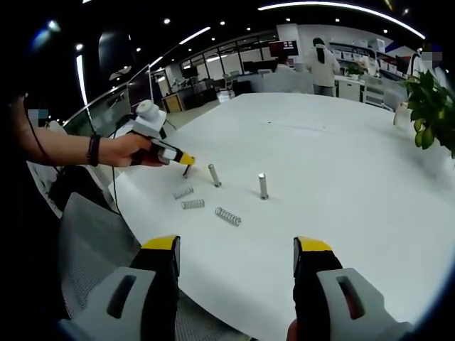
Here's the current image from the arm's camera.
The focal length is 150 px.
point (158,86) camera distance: 467.6 centimeters
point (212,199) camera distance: 31.8 centimeters
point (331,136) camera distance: 40.5 centimeters
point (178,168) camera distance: 44.6 centimeters
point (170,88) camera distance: 490.4 centimeters
